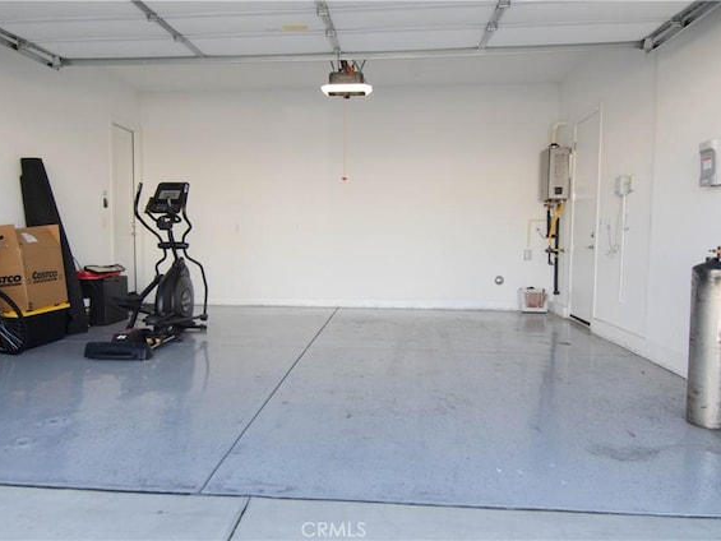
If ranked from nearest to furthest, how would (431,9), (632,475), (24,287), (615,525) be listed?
(615,525), (632,475), (431,9), (24,287)

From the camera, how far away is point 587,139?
5970 millimetres

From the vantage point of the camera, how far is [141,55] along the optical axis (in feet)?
16.1

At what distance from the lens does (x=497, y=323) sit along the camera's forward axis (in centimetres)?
621

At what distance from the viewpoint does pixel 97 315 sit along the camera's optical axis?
578cm

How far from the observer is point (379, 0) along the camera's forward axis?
12.0 feet

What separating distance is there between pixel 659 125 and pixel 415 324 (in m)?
3.16

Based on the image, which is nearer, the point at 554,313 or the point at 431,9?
the point at 431,9

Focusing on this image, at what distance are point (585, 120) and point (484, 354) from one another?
128 inches

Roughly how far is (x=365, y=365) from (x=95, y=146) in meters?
4.63

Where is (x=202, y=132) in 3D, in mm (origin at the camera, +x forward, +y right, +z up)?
(7342, -2328, 2034)

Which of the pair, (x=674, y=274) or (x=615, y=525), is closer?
(x=615, y=525)

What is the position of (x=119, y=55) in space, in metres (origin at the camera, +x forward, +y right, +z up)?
(4.93, -2.40, 2.13)

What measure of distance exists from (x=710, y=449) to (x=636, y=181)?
9.15ft

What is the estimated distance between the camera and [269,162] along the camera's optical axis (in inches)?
287

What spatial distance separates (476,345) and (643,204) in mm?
1977

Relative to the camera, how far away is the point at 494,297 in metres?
7.17

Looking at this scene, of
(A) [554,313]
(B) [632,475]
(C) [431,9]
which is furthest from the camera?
(A) [554,313]

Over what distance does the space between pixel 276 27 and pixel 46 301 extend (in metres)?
3.39

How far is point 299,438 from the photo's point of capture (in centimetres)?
279

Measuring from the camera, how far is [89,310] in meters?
5.78

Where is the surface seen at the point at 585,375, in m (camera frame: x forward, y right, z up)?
(4.04, 1.76, -0.83)

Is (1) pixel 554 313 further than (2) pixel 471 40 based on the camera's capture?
Yes
